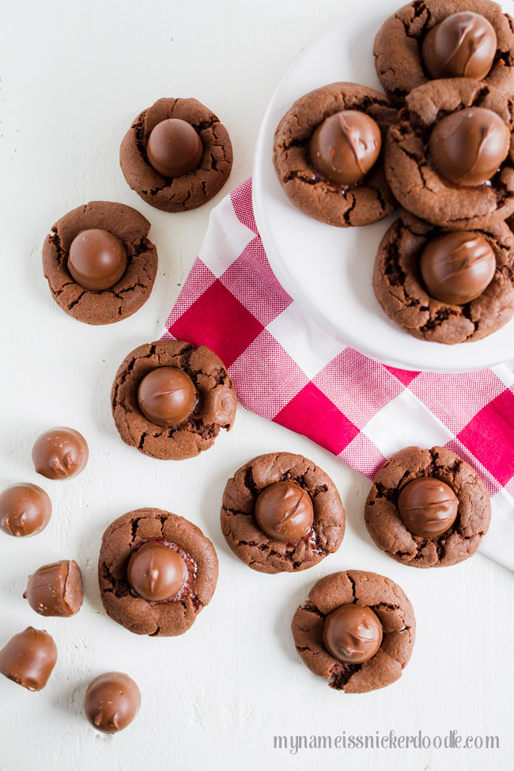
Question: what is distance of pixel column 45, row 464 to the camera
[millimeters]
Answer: Approx. 350 millimeters.

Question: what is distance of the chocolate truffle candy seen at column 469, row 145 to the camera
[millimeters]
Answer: Approx. 262 millimeters.

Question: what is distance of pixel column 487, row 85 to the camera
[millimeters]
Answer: Approx. 275 millimeters.

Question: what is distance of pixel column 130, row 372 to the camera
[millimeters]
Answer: Approx. 357 millimeters.

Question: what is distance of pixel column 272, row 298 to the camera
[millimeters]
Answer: Approx. 359 millimeters.

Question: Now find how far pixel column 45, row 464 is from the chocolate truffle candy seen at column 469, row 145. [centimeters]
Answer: Approx. 22.1 centimeters.

